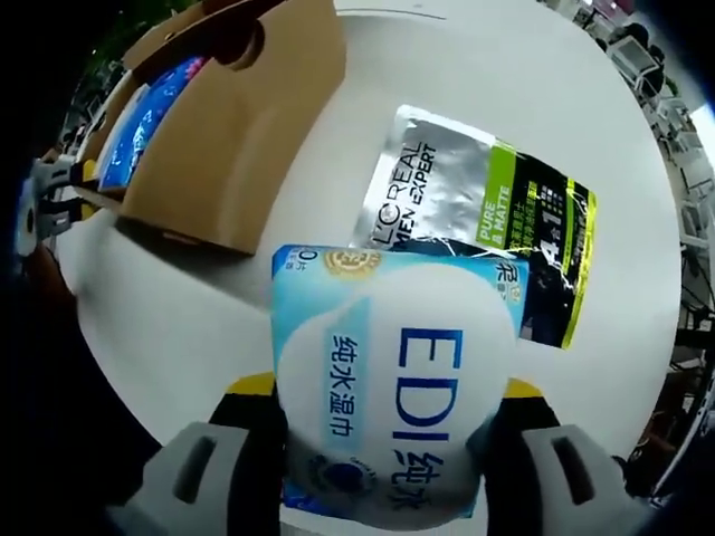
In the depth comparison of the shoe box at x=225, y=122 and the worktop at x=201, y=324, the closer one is the shoe box.
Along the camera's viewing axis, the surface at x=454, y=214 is 12.2cm out.
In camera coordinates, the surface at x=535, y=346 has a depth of 11.7cm.
